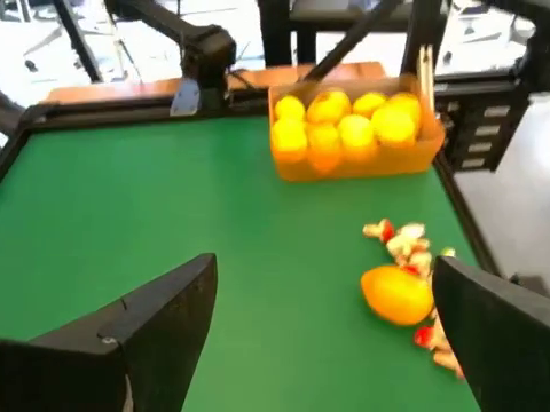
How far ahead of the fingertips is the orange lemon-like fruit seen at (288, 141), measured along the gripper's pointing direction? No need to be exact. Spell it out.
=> forty-two centimetres
